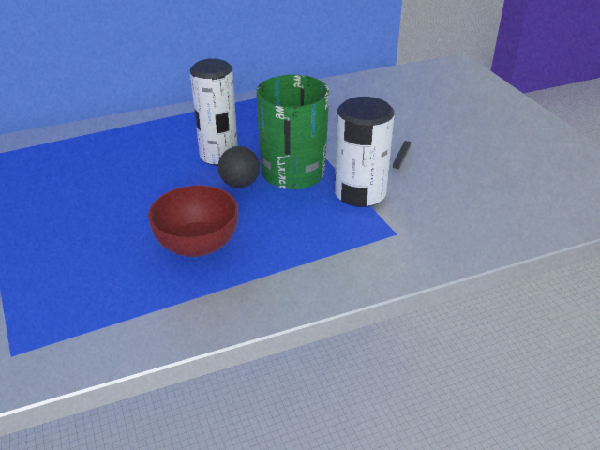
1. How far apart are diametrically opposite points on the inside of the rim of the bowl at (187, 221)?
~93 mm.
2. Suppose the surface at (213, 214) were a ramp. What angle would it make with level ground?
~52 deg.
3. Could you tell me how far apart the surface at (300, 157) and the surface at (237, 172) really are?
~80 mm.
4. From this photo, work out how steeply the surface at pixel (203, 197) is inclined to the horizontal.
~80 deg.
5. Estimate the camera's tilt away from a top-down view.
~52 deg.
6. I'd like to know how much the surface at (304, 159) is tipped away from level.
~88 deg.
